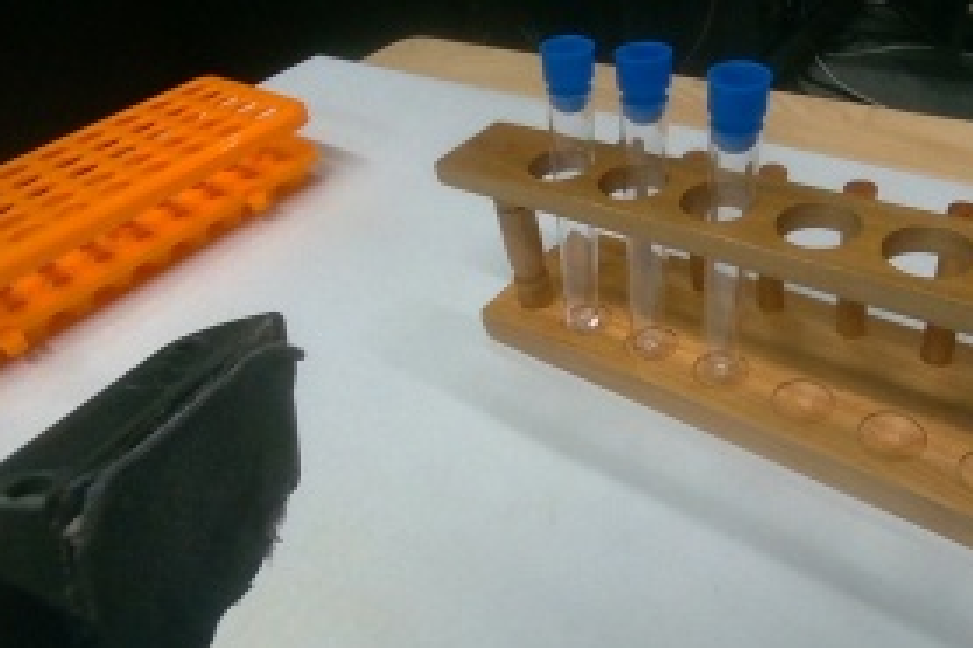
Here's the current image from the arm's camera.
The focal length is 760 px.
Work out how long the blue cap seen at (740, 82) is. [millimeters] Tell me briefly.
22 mm, roughly.

